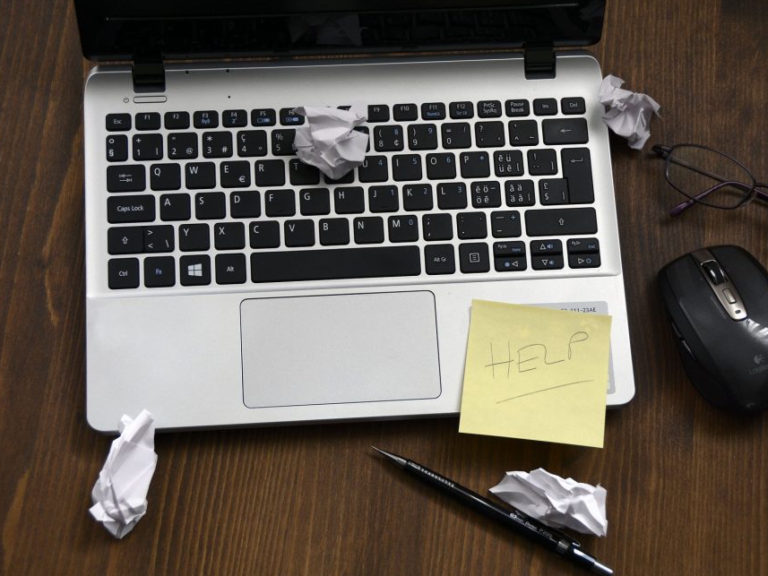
Whats the length of the keyboard key at [336, 262]
Report lengths in m. Roughly is fine. Number only.
0.09

Estimate the yellow sticky note's real width, not how big it looks in the image. Report lengths in m. Roughly is fine. Number only.
0.08

What's the overall length of the laptop keyboard? Report lengths in m. Roughly is fine. Number only.
0.26

the depth at the black mouse at [730, 328]? Report lengths in m. Roughly is fine. Number only.
0.63

Distance between the laptop keyboard at [358, 215] and the keyboard key at [336, 262] please
Report lengths in m. Roughly is fine. Number only.
0.03

